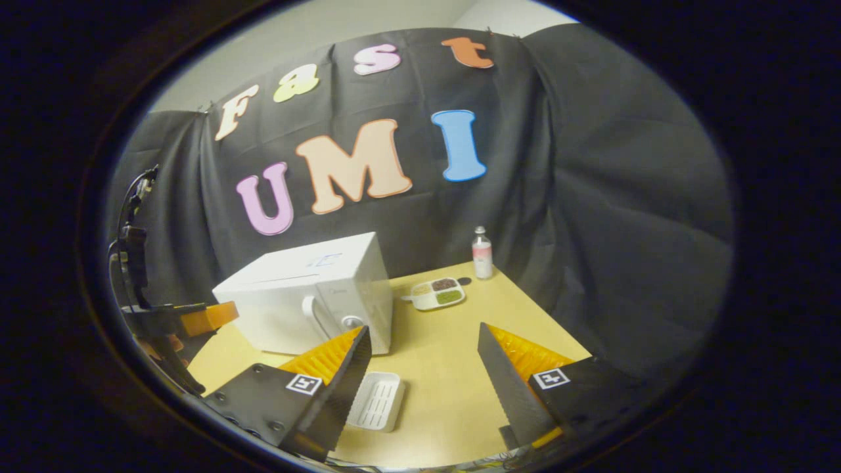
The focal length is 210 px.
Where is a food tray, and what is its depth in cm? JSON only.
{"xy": [439, 293], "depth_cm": 61.0}
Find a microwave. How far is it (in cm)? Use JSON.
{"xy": [311, 291], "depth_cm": 32.6}
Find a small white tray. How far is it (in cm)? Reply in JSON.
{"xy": [378, 399], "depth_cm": 27.5}
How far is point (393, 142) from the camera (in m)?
0.620
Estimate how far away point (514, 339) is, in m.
0.108
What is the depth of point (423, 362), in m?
0.375
